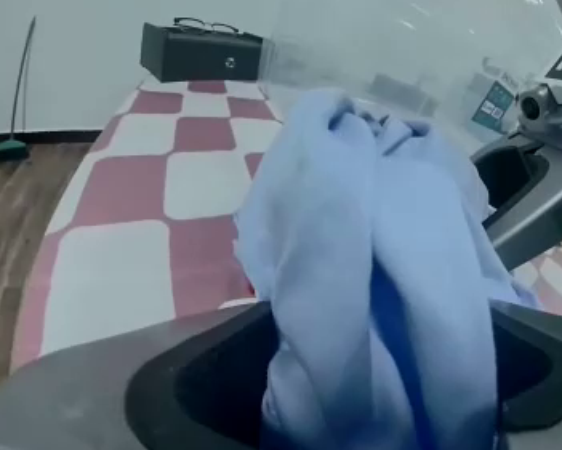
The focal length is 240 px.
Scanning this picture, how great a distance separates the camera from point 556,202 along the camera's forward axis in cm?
7.4

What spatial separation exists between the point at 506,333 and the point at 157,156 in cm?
26.9

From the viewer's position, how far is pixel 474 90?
0.646 ft

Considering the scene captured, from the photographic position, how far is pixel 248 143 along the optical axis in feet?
0.89

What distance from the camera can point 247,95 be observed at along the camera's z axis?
39.7 cm

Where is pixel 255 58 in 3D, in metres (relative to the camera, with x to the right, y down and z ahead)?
(-0.072, -0.325, 0.435)

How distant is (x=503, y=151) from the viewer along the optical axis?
0.423ft

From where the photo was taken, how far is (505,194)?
135 mm

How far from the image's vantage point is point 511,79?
0.19 m

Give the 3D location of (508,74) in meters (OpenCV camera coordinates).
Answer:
(0.280, -0.195, 0.180)

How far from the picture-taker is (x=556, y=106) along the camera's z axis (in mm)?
82

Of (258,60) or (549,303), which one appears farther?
(258,60)

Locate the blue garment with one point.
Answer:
(367,322)

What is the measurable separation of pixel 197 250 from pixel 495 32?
1.114 ft

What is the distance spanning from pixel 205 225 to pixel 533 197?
210 mm

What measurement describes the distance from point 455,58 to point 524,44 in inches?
5.00

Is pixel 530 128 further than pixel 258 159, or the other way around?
pixel 258 159

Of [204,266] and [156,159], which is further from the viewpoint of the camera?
[156,159]
